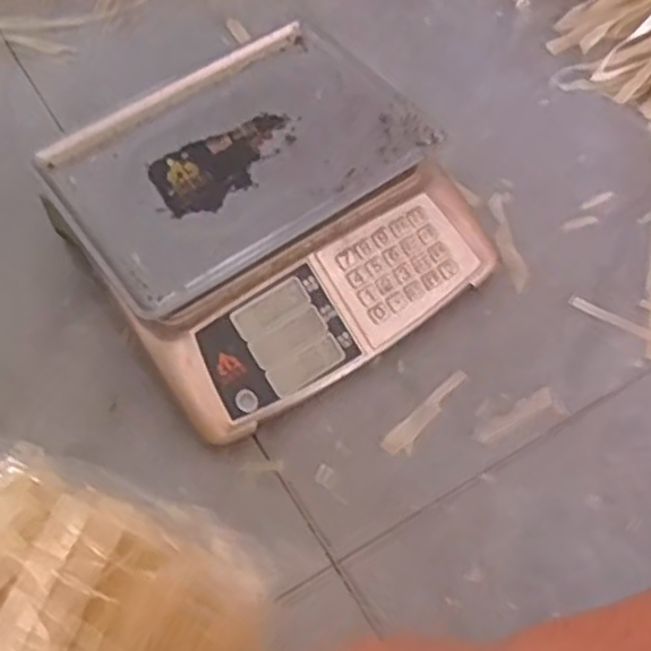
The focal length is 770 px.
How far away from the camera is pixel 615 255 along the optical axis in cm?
80.2

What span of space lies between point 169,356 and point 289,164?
0.220 meters

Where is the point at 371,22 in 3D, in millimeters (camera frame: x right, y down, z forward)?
(60, -394, 1024)

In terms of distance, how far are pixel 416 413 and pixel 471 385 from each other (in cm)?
6.3

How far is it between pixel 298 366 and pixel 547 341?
0.803 feet

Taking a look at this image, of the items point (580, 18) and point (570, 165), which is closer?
point (570, 165)

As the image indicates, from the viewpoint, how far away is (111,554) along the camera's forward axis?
15.57 inches

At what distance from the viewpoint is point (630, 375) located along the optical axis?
732mm

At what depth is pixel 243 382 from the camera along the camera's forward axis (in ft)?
2.236

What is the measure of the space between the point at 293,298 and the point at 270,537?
0.697 feet

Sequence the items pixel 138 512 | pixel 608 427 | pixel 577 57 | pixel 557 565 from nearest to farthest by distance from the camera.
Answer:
1. pixel 138 512
2. pixel 557 565
3. pixel 608 427
4. pixel 577 57

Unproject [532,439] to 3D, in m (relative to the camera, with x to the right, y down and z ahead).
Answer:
(0.183, 0.102, 0.691)

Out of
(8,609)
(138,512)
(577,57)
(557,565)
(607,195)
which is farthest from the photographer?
(577,57)

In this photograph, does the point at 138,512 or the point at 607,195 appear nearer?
the point at 138,512

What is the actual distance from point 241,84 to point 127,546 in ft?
1.776

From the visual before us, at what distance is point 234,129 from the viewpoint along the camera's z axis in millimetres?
773

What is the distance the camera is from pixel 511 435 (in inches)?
27.43

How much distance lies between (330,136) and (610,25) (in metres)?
0.435

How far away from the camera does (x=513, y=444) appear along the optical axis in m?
0.692

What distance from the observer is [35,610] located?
37.2 cm

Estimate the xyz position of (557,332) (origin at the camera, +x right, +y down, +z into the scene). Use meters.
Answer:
(0.224, 0.007, 0.758)

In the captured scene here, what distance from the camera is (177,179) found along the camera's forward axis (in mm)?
738

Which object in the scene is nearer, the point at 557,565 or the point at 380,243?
the point at 557,565
